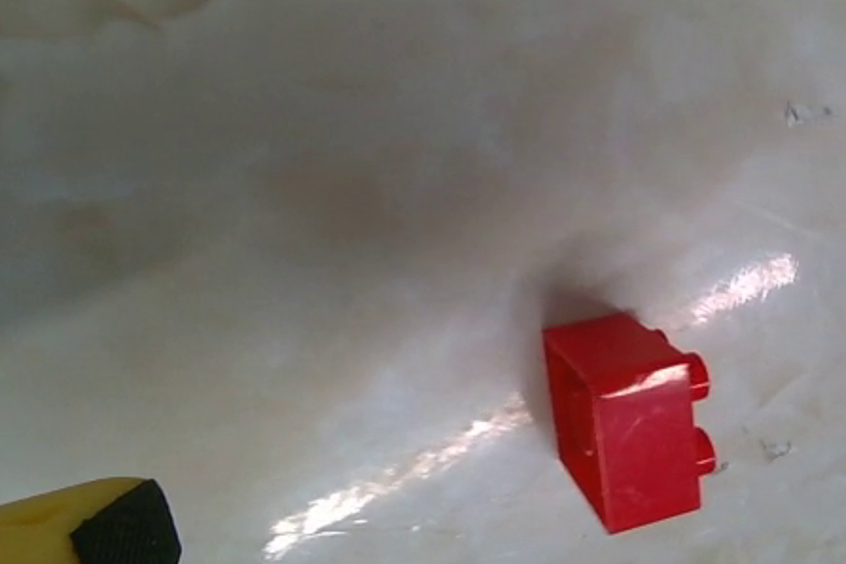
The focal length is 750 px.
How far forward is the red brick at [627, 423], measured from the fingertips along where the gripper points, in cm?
3.8 cm
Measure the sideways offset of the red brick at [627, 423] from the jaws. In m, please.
right 0.017 m
